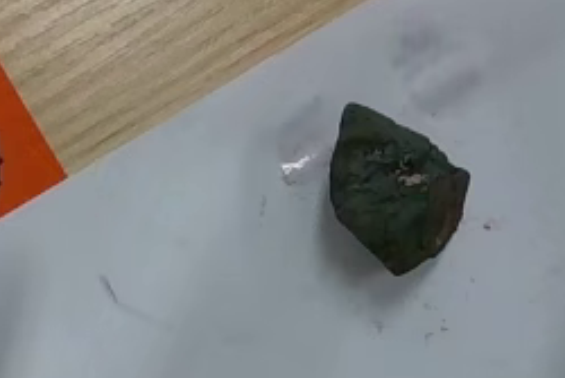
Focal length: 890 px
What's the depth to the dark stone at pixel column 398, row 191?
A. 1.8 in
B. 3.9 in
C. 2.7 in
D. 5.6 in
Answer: D
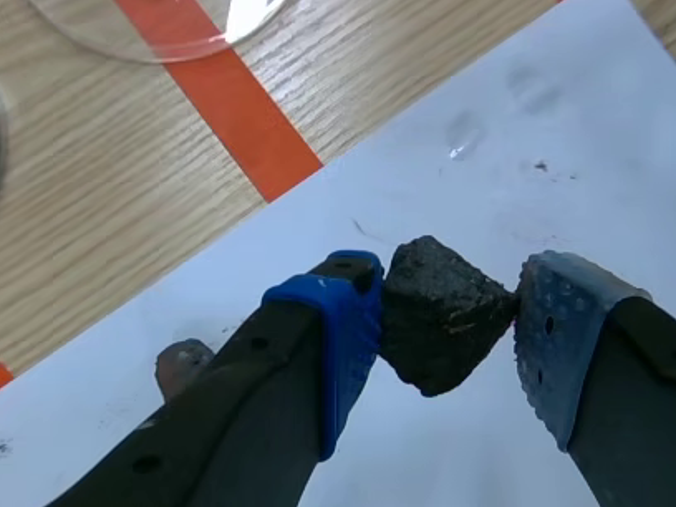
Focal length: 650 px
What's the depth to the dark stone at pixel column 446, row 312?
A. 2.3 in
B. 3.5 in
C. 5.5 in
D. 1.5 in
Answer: C
